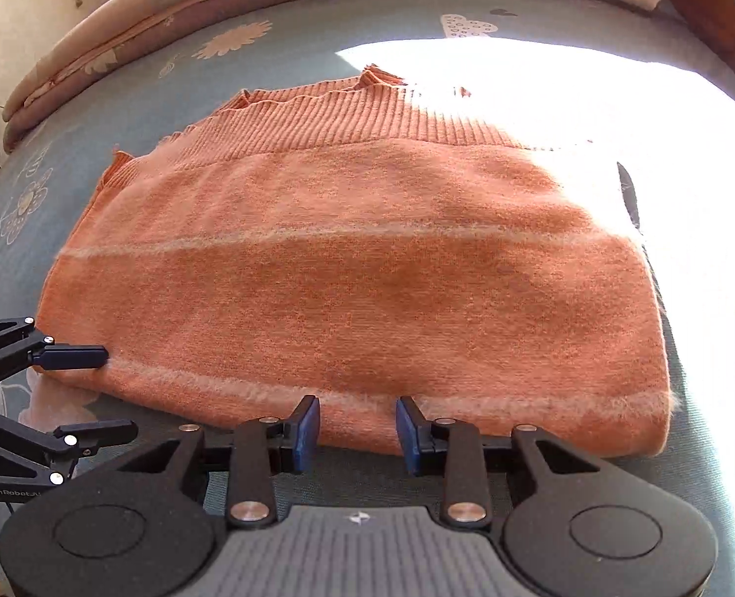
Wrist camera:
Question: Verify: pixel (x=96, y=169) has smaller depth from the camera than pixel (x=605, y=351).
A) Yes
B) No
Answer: B) No

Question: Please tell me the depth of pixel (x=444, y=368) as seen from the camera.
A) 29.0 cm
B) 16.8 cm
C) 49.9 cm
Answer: B) 16.8 cm

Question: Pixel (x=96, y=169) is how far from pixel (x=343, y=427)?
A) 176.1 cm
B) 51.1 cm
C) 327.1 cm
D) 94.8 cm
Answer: B) 51.1 cm

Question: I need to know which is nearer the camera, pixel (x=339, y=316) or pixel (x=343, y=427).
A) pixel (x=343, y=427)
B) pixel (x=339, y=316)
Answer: A) pixel (x=343, y=427)

